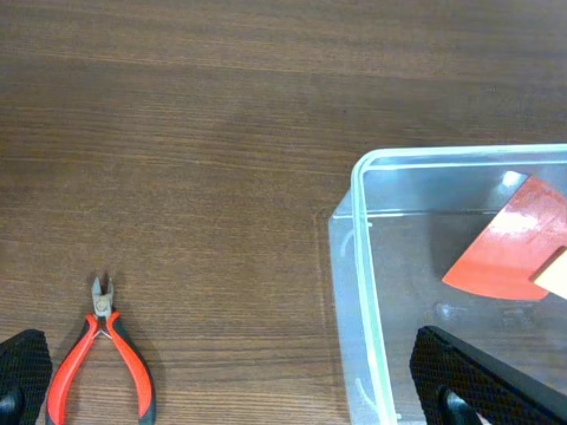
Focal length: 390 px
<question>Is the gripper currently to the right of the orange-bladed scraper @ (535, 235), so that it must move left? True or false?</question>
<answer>false</answer>
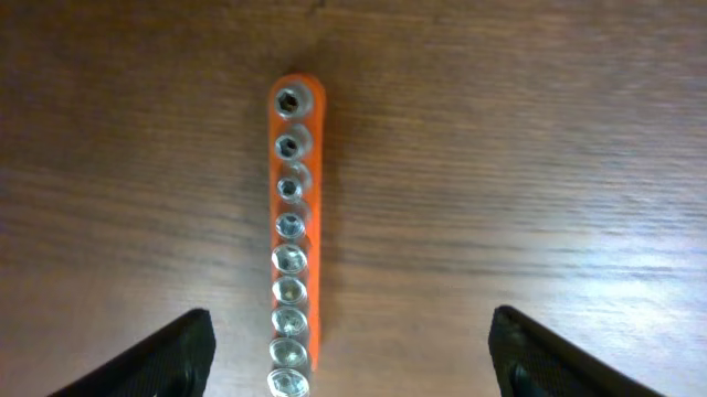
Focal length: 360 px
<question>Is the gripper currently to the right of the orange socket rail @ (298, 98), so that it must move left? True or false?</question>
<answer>true</answer>
